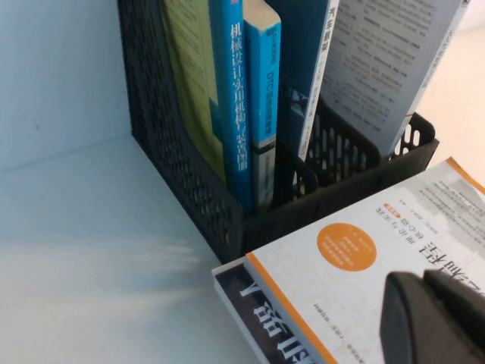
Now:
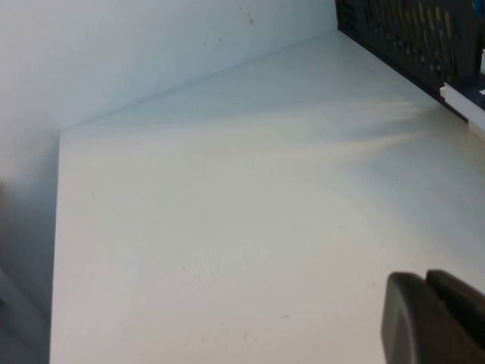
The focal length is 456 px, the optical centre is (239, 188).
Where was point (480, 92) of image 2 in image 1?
[240, 292]
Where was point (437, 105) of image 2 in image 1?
[212, 254]
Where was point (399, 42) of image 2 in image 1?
[185, 187]
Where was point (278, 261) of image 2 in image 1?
out of view
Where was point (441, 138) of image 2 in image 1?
[212, 297]
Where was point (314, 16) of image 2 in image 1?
[108, 123]
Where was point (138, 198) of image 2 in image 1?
out of view
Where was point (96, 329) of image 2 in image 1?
out of view
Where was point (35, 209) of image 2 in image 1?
out of view
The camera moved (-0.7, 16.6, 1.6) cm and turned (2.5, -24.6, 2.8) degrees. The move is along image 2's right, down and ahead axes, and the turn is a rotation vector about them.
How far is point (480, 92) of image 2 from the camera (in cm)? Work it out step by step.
In image 1: (240, 292)
Lens distortion: small
Corrected for the turn = (240, 292) rotated by (-2.5, 24.6, -2.8) degrees = (457, 320)
Shift in y = 320 - 92 = 228 px
Pixels from centre = 320 - 188 = 132 px
Depth = (focal length · move down - pixels from centre · move ahead) / shift = (456 · 16.6 - 132 · 1.6) / 228 = (7569.6 - 211.2) / 228 = 7358.4 / 228 = 32.3 cm
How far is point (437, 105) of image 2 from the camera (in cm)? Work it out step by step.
In image 1: (212, 254)
Lens distortion: small
Corrected for the turn = (212, 254) rotated by (-2.5, 24.6, -2.8) degrees = (421, 277)
Shift in y = 277 - 105 = 172 px
Pixels from centre = 277 - 188 = 89 px
Depth = (focal length · move down - pixels from centre · move ahead) / shift = (456 · 16.6 - 89 · 1.6) / 172 = (7569.6 - 142.4) / 172 = 7427.2 / 172 = 43.2 cm
